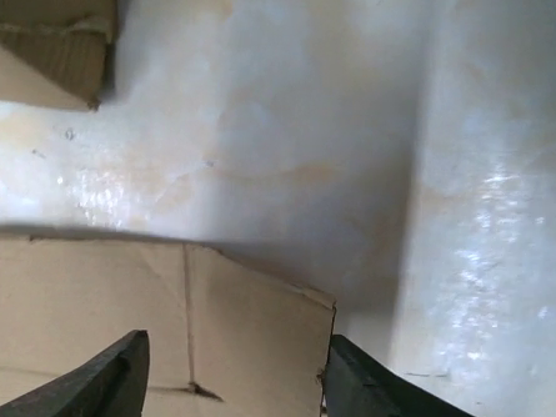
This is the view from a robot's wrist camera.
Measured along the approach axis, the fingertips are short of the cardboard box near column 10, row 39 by 0.028 m.
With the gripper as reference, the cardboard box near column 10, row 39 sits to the left.
